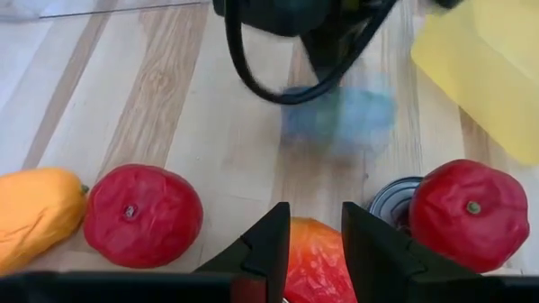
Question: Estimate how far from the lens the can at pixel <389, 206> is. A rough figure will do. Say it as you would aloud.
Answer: twenty-two centimetres

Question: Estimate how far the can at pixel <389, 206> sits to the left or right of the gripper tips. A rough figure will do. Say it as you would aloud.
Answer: six centimetres right

